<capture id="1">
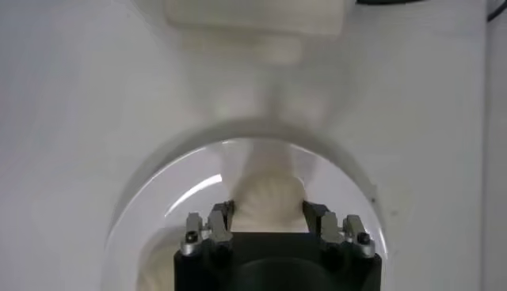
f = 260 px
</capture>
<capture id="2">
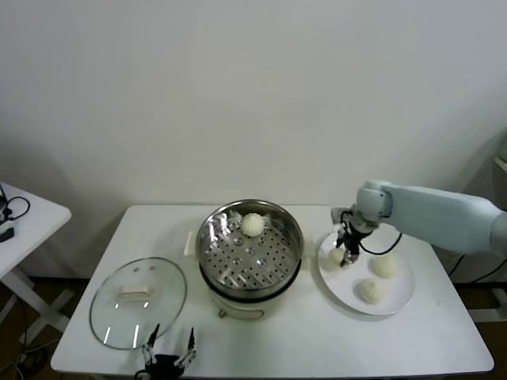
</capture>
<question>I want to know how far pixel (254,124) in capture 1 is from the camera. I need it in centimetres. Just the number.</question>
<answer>30.8</answer>
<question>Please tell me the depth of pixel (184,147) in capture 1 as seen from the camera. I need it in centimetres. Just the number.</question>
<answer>30.0</answer>
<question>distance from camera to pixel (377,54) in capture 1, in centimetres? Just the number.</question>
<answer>32.4</answer>
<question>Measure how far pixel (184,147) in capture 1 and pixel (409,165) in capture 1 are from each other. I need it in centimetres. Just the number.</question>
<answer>28.1</answer>
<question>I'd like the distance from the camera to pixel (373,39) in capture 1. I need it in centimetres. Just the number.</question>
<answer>32.3</answer>
